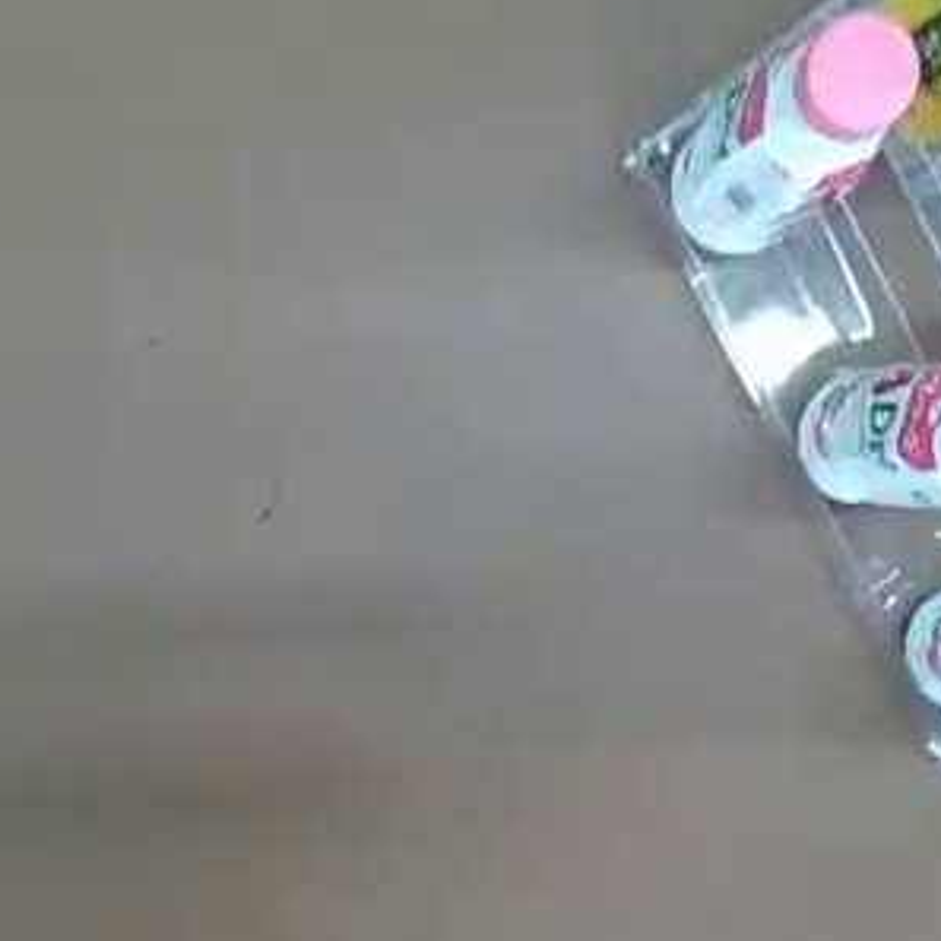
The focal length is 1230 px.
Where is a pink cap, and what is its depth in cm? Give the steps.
Pixel: (857, 80)
Edges: (857, 14), (857, 137)
Span in the image = 137 − 14 = 123 px
True span ≈ 4.0 cm
Depth = focal length × true span / span in the image = 1230 × 4.0 / 123 = 40.0 cm
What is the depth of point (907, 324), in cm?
61.7
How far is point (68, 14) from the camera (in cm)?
59.4
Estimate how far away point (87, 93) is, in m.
0.599
